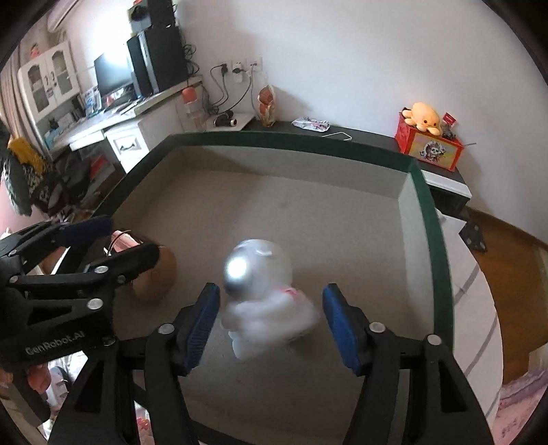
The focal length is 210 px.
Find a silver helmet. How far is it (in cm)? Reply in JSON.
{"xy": [264, 291], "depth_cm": 10.0}
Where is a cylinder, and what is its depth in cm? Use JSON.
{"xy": [154, 274], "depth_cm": 13.6}
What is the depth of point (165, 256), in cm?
14.9
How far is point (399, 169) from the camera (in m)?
0.17
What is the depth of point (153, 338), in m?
0.07
